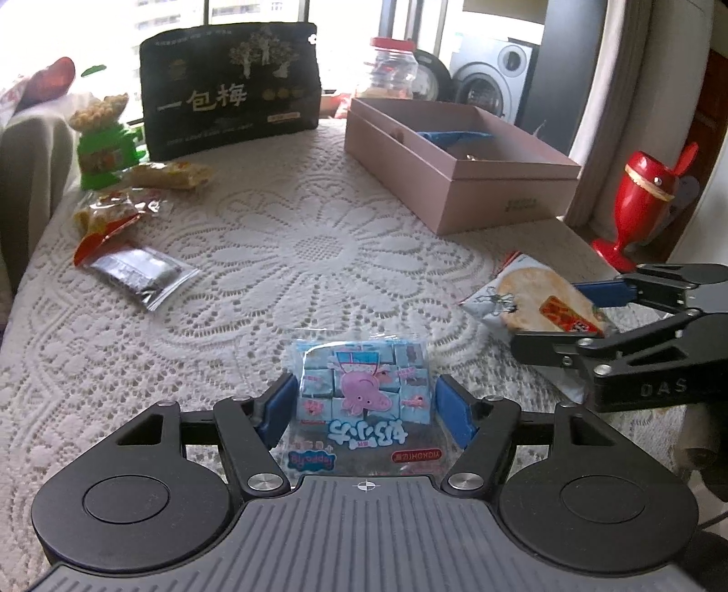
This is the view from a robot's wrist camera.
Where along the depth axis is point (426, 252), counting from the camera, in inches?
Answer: Measured from the camera, point (426, 252) is 10.0 in away.
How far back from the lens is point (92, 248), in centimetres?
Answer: The range from the camera to point (92, 248) is 20.8 cm.
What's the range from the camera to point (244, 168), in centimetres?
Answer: In this image, the depth of point (244, 168) is roughly 32.7 cm.
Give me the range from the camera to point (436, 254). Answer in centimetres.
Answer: Point (436, 254) has a depth from the camera of 25.3 cm.
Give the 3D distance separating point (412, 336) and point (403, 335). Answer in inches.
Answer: Taking depth into account, point (412, 336) and point (403, 335) are 0.2 in apart.
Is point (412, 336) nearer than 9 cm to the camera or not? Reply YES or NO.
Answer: NO.
